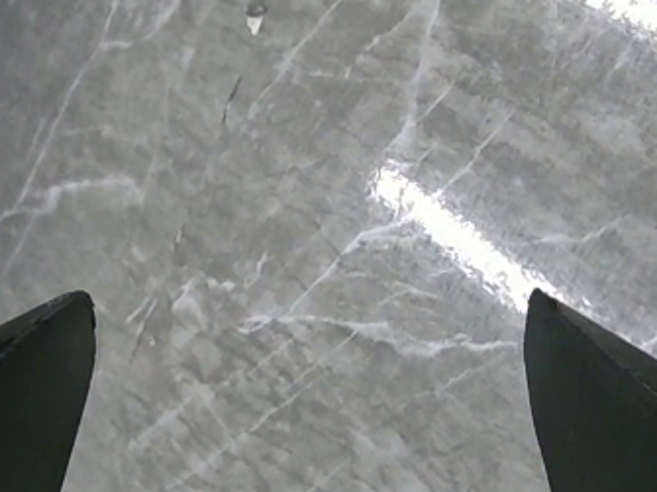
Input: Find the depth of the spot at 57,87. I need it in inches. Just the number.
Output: 16.9
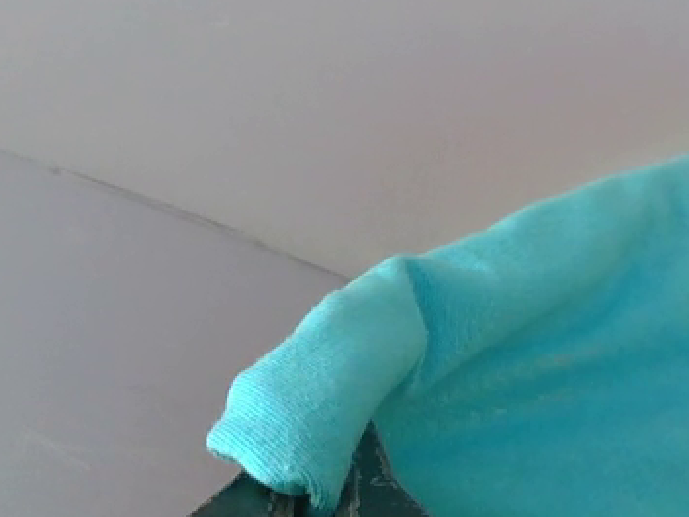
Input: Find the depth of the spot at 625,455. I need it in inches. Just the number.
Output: 6.9
